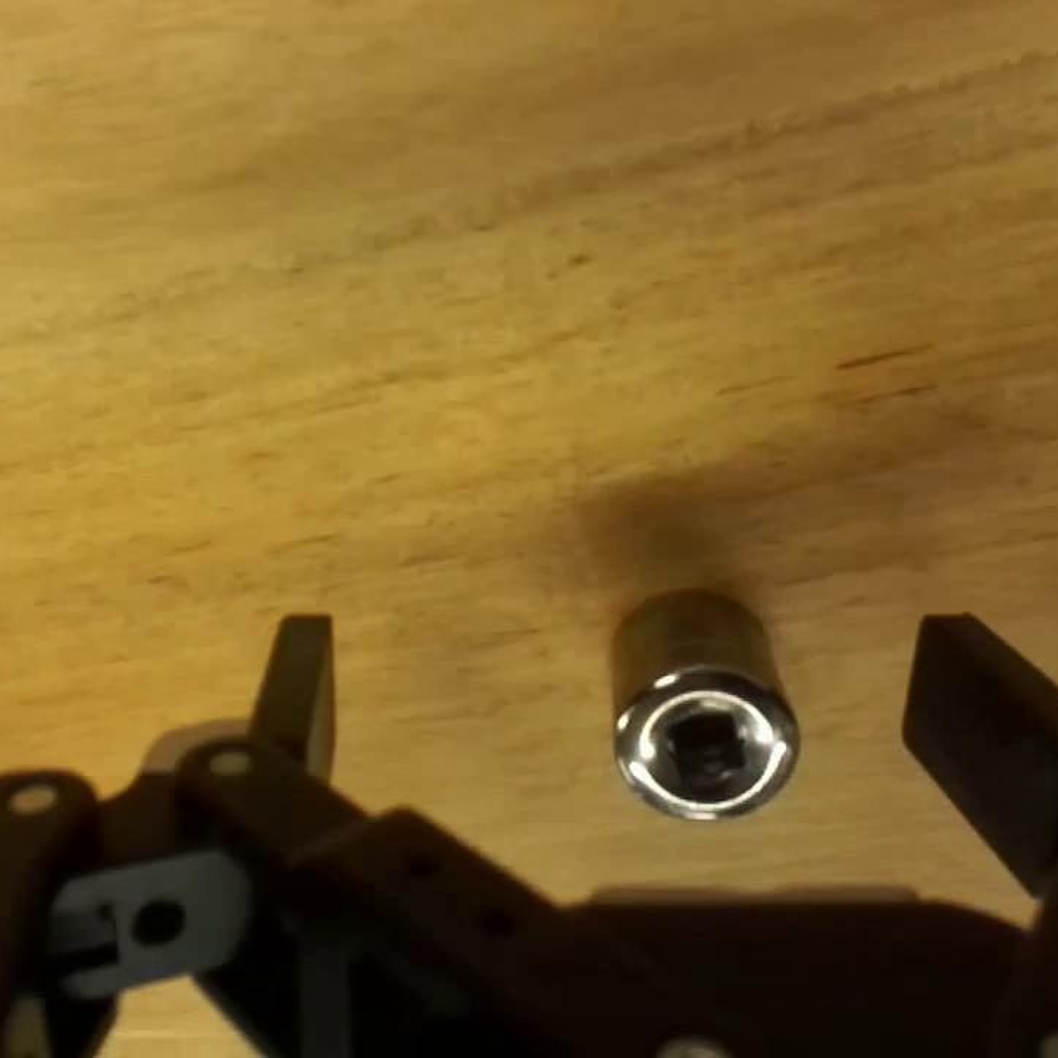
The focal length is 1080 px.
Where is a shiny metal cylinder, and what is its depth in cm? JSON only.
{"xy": [704, 714], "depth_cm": 15.9}
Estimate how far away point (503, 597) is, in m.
0.189
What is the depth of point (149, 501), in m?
0.191
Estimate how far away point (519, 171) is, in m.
0.163
